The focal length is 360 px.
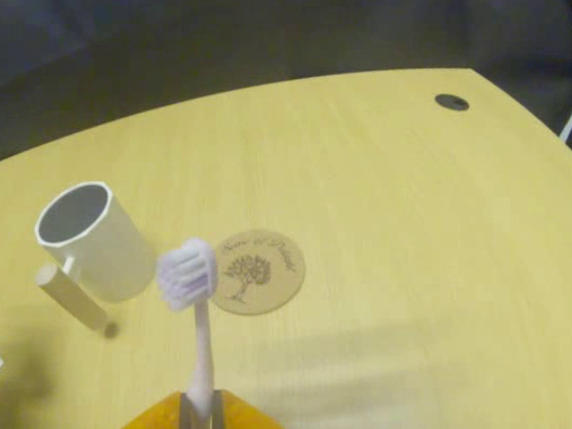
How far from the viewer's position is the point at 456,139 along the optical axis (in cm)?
42.3

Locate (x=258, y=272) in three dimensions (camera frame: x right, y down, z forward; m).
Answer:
(-0.024, 0.059, 0.311)

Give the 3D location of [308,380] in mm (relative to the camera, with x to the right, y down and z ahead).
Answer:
(23, 138, 233)

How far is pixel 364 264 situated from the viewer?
0.306m

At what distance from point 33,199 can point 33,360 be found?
1.057 ft

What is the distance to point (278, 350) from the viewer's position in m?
0.254

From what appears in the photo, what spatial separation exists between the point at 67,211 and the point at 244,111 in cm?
34.3

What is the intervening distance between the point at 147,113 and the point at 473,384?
0.650m

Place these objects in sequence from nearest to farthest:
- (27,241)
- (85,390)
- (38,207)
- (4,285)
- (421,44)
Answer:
1. (85,390)
2. (4,285)
3. (27,241)
4. (38,207)
5. (421,44)

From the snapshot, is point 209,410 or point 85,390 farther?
point 85,390

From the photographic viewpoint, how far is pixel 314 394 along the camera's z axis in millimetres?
224

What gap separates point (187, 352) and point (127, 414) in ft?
0.260

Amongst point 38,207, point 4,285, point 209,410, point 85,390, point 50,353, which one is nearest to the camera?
point 209,410

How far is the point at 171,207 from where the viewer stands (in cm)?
39.2

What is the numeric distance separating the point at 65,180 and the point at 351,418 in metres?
0.532

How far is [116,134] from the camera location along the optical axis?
1.802 feet

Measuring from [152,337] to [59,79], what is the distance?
0.548m

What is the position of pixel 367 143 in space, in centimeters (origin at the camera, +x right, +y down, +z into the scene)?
(10.8, -10.3, 43.4)

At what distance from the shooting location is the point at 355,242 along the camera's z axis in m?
0.327

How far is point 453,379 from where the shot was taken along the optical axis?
0.717 ft

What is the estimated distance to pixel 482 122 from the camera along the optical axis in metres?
0.447

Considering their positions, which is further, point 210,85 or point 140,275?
point 210,85

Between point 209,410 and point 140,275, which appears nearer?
point 209,410
